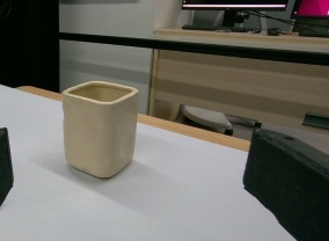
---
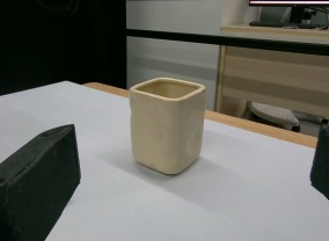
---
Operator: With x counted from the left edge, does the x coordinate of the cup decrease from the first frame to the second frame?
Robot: no
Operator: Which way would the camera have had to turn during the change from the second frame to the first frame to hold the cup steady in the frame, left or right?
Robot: left
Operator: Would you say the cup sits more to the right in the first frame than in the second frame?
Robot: no
